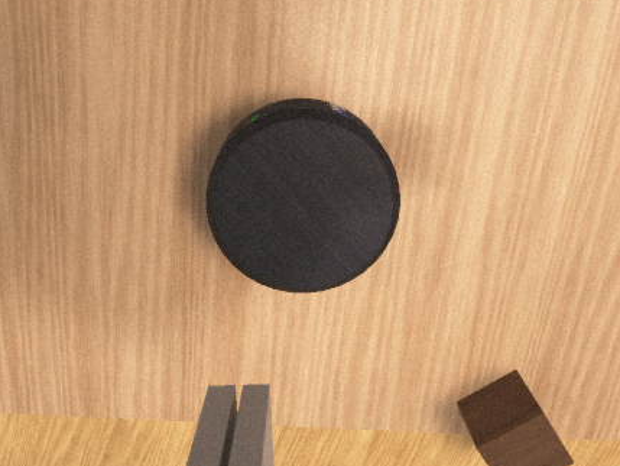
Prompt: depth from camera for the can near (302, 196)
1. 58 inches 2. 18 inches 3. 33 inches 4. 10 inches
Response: 4

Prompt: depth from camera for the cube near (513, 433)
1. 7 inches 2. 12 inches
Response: 2

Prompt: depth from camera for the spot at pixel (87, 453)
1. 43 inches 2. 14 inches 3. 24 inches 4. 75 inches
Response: 2

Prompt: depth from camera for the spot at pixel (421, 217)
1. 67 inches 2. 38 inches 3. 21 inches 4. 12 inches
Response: 4

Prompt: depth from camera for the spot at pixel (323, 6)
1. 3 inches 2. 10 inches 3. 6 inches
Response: 2

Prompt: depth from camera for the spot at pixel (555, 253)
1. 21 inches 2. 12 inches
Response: 2

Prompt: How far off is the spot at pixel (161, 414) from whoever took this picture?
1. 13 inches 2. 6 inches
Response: 1

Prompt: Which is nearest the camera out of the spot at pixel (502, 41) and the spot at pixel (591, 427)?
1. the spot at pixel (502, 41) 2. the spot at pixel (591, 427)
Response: 1

